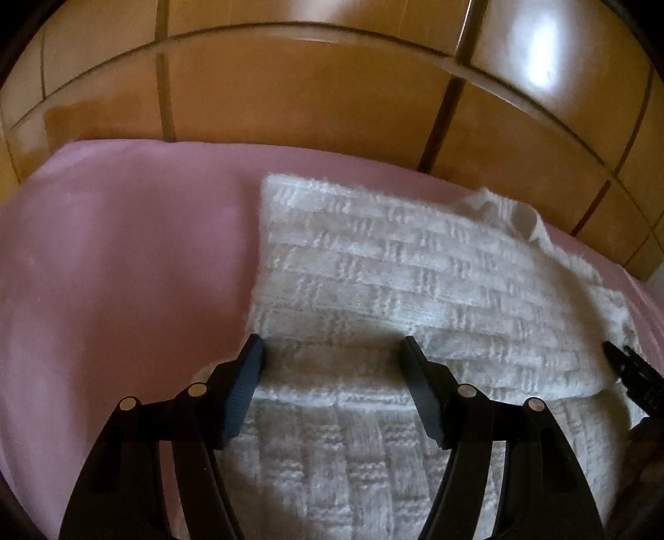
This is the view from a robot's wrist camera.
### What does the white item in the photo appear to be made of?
It appears to be made of a soft, fuzzy knitted fabric.

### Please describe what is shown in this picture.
A white knitted garment lies on a pink cloth in front of a glossy brown panelled surface, with black gripper fingers reaching toward it.

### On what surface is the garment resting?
A pink cloth surface

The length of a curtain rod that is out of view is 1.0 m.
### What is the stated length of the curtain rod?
The stated length of the curtain rod is 1.0 m.

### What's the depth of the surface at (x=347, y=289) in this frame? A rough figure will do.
about 5 in

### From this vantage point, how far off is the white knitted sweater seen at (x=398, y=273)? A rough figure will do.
about 6 in

